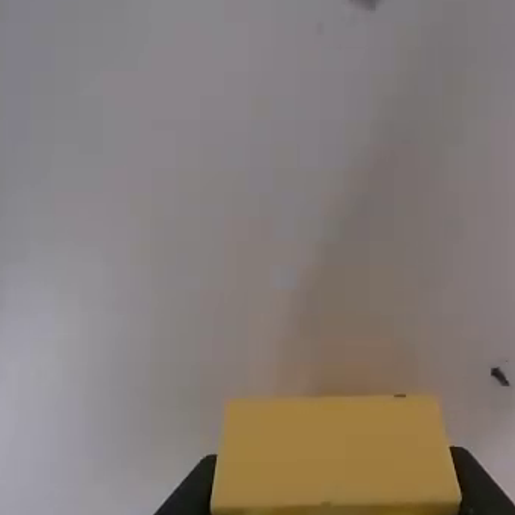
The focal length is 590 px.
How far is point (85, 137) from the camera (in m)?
0.087
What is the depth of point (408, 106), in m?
0.085
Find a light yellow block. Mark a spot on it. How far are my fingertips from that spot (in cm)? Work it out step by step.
Where the fingertips would meet: at (337, 485), depth ≈ 9.5 cm
Light yellow block: at (337, 500), depth ≈ 7.5 cm
Forward = object depth − fingertip depth = 7.5 − 9.5 = -2.0 cm
Right of the fingertips ≈ 0.0 cm
Down from the fingertips ≈ -0.5 cm
Straight-line distance = √(forward² + right² + down²) = √((-2.0)² + 0.0² + (-0.5)²) = 2.1 cm
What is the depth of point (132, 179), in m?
0.090
